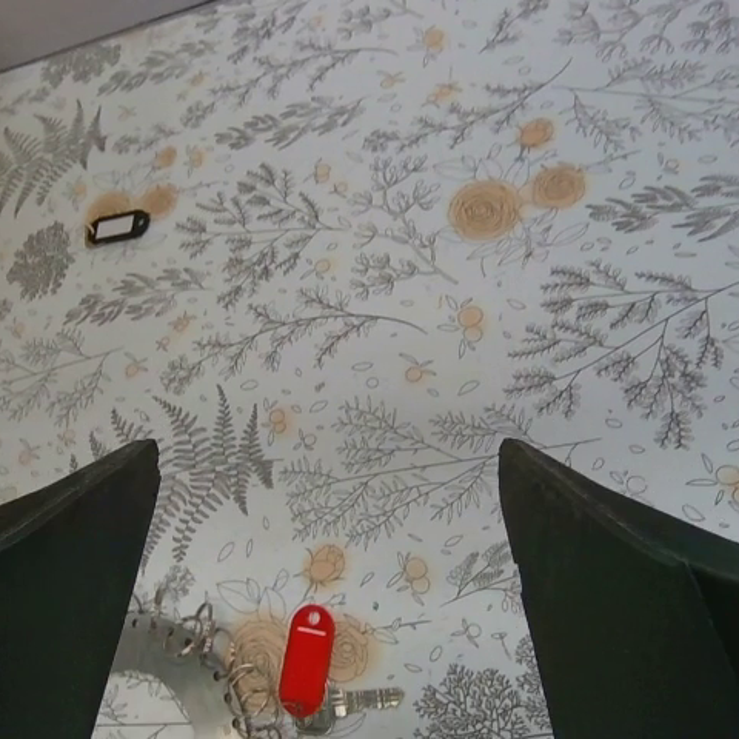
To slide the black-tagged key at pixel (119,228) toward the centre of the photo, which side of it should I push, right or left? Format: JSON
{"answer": "left"}
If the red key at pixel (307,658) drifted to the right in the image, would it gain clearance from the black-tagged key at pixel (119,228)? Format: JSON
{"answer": "yes"}
